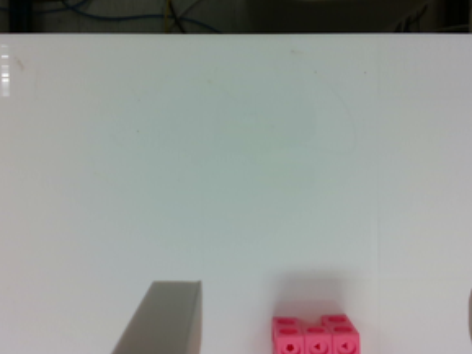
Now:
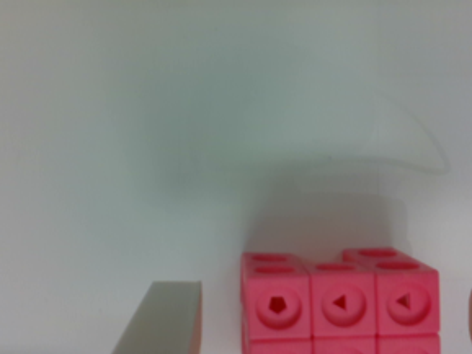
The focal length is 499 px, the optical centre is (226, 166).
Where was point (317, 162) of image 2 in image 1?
[309, 273]
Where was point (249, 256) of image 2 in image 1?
[276, 320]
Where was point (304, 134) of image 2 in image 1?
[302, 259]
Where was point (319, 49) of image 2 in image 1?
[309, 219]
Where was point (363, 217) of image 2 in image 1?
[331, 300]
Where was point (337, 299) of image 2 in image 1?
[316, 345]
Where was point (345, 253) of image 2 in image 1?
[322, 318]
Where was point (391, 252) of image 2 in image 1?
[343, 318]
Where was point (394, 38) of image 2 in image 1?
[346, 213]
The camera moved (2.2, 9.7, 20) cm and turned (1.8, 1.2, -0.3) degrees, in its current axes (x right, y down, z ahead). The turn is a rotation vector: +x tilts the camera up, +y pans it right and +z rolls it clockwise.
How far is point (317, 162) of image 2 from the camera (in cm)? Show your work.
Same point in image 1: (309, 273)
Lens distortion: small
Without the rotation = (309, 273) rotated by (-1.8, -1.2, 0.3) degrees = (298, 290)
Shift in y = 290 - 162 = 128 px
Pixels from centre = 290 - 166 = 124 px
Depth = (focal length * move down - pixels from centre * move ahead) / shift = (499 * 9.7 - 124 * 20) / 128 = (4840.3 - 2480) / 128 = 2360.3 / 128 = 18.4 cm
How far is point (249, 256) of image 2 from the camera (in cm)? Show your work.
Same point in image 1: (276, 320)
Lens distortion: small
Without the rotation = (276, 320) rotated by (-1.8, -1.2, 0.3) degrees = (265, 337)
Shift in y = 337 - 256 = 81 px
Pixels from centre = 337 - 166 = 171 px
Depth = (focal length * move down - pixels from centre * move ahead) / shift = (499 * 9.7 - 171 * 20) / 81 = (4840.3 - 3420) / 81 = 1420.3 / 81 = 17.5 cm
